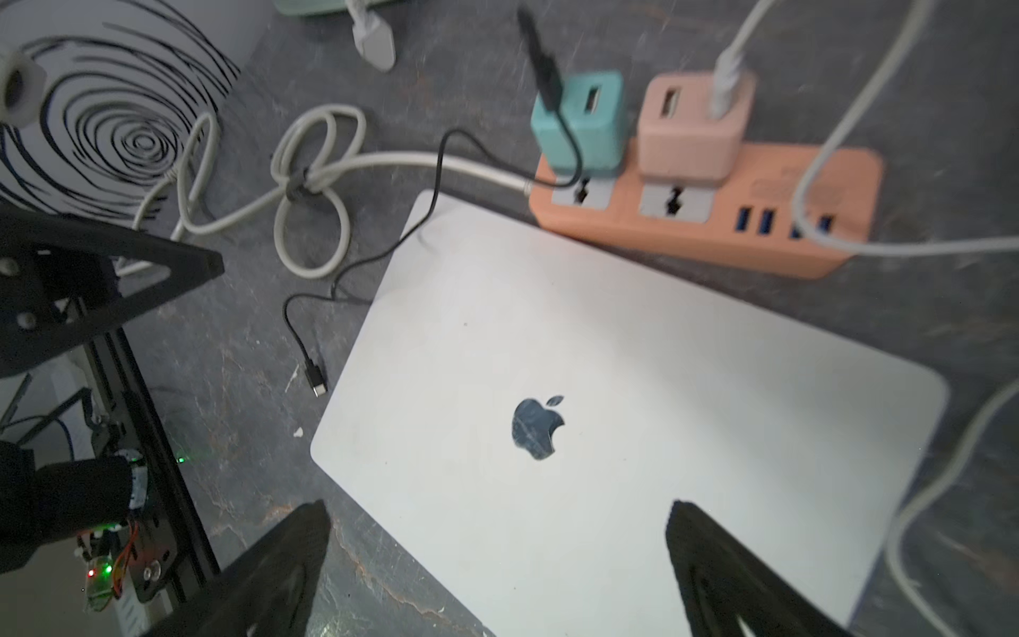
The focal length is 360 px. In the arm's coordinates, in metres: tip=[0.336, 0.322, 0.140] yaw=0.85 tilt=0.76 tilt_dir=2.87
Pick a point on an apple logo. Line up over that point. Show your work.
Apple logo: pixel (535, 421)
Where the gripper would land: (579, 457)
Offset right in the picture: about -0.025 m
Offset up in the picture: about 0.018 m
Picture right, in the arm's axes = (cos(yaw), sin(yaw)) = (cos(0.85), sin(0.85)) = (0.660, 0.751)
Picture up, in the arm's axes = (-sin(yaw), cos(yaw)) = (-0.751, 0.660)
Move = offset right * picture right + offset up * picture up = -0.025 * (0.660, 0.751) + 0.018 * (-0.751, 0.660) = (-0.030, -0.007) m
New position = tip + move = (0.336, 0.322) + (-0.030, -0.007) = (0.306, 0.315) m
Length of the move = sqrt((-0.030)^2 + (-0.007)^2) = 0.031 m
Already lined up (within 0.02 m)? 0.031 >= 0.02, so no
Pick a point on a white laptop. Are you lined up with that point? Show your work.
White laptop: pixel (695, 399)
Where the gripper would land: (579, 457)
Offset right in the picture: about 0.060 m
Offset up in the picture: about 0.030 m
Picture right, in the arm's axes = (cos(yaw), sin(yaw)) = (cos(0.85), sin(0.85)) = (0.660, 0.751)
Picture up, in the arm's axes = (-sin(yaw), cos(yaw)) = (-0.751, 0.660)
Move = offset right * picture right + offset up * picture up = 0.060 * (0.660, 0.751) + 0.030 * (-0.751, 0.660) = (0.017, 0.065) m
New position = tip + move = (0.336, 0.322) + (0.017, 0.065) = (0.353, 0.387) m
Length of the move = sqrt(0.017^2 + 0.065^2) = 0.067 m
Lined up (within 0.02 m)? 0.067 >= 0.02, so no
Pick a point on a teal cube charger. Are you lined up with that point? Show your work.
Teal cube charger: pixel (592, 109)
Where the gripper would land: (579, 457)
Offset right in the picture: about 0.024 m
Offset up in the picture: about 0.150 m
Picture right, in the arm's axes = (cos(yaw), sin(yaw)) = (cos(0.85), sin(0.85)) = (0.660, 0.751)
Picture up, in the arm's axes = (-sin(yaw), cos(yaw)) = (-0.751, 0.660)
Move = offset right * picture right + offset up * picture up = 0.024 * (0.660, 0.751) + 0.150 * (-0.751, 0.660) = (-0.097, 0.117) m
New position = tip + move = (0.336, 0.322) + (-0.097, 0.117) = (0.239, 0.439) m
Length of the move = sqrt((-0.097)^2 + 0.117^2) = 0.152 m
Lined up (within 0.02 m)? 0.152 >= 0.02, so no
